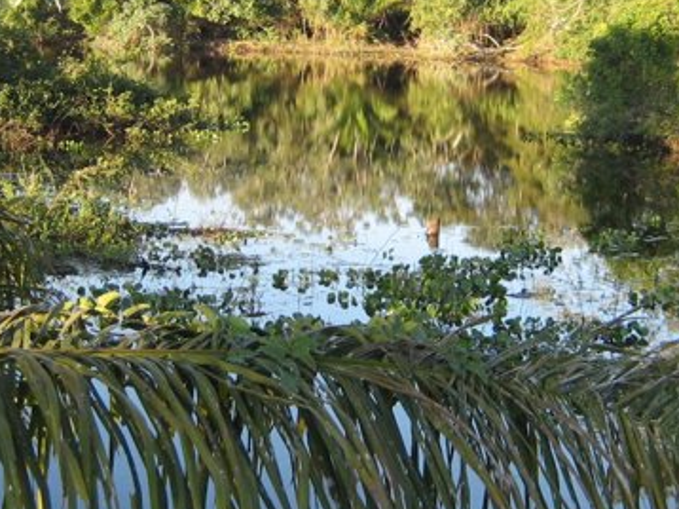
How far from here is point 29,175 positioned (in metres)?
14.4

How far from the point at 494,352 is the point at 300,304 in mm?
7363

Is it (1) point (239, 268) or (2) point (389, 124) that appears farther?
(2) point (389, 124)

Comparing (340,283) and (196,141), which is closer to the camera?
(340,283)

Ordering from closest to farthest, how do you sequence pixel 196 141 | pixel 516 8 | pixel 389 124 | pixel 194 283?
1. pixel 194 283
2. pixel 196 141
3. pixel 389 124
4. pixel 516 8

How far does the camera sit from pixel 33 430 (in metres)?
2.12

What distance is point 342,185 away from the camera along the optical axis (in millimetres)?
16117

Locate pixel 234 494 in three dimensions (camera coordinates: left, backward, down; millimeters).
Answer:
(152, -1969, 344)

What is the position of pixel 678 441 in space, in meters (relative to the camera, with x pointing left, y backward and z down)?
(-0.54, -2.21, 0.30)

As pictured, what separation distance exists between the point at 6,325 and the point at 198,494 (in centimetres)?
45

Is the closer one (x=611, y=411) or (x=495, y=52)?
(x=611, y=411)

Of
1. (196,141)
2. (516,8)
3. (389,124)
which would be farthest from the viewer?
(516,8)

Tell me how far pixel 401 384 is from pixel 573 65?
110ft

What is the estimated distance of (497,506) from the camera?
2.01m

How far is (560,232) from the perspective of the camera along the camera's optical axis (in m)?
13.1

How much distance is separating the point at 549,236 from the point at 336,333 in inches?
430

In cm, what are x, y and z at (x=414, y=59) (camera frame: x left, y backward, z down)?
(-225, -4034, -584)

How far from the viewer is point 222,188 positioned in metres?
15.1

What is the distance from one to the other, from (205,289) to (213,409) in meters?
7.96

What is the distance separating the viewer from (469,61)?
1555 inches

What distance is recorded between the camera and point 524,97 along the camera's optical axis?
28.1m

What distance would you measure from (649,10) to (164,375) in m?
18.3

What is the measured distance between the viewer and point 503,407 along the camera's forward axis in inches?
85.6
